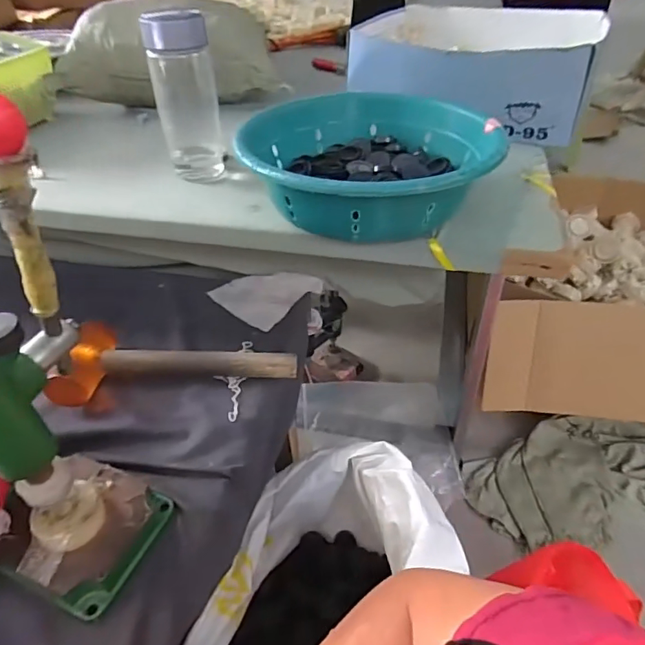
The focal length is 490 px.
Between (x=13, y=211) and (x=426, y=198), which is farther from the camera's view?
(x=426, y=198)

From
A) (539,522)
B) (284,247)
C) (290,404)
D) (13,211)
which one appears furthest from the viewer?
(539,522)

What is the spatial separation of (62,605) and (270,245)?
0.377m

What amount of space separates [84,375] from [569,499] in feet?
3.076

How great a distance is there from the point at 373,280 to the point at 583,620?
1.726ft

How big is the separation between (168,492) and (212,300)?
0.300 metres

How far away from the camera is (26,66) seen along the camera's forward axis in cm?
72.9

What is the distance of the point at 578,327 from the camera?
4.397ft

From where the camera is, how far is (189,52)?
1.781ft

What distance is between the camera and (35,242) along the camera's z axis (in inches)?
13.16

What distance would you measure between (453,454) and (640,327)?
26.17 inches

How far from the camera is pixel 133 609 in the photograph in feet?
1.319

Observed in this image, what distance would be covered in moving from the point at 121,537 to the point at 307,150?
1.494ft

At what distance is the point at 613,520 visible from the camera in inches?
37.72

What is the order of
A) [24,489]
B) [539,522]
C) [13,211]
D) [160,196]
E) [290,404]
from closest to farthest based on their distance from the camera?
[13,211] → [24,489] → [160,196] → [290,404] → [539,522]

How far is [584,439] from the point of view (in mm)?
1063

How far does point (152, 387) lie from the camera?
1.921 feet

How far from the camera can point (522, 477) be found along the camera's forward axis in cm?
102.8

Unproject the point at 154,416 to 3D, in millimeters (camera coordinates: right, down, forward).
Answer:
(-193, 108, 558)

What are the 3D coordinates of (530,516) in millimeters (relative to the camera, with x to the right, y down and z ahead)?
(406, 380, 954)

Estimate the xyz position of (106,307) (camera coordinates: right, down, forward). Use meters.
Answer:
(-0.332, -0.023, 0.746)

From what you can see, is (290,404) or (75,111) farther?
(75,111)
